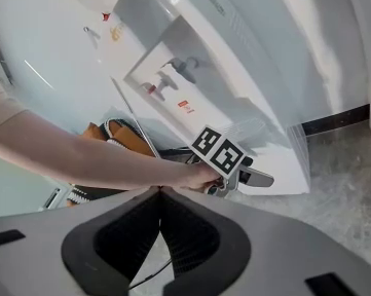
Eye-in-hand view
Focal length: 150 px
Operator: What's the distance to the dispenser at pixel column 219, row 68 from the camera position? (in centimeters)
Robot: 27.8 centimeters, roughly.
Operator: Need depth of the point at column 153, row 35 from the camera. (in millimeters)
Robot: About 228 millimeters.
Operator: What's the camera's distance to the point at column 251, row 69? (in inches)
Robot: It's roughly 10.2 inches from the lens.
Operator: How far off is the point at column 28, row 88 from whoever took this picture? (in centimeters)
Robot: About 173.9 centimeters.
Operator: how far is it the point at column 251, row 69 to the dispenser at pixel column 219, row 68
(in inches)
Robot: They're about 2.4 inches apart.
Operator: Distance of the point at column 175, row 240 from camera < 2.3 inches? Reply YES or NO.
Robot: NO.
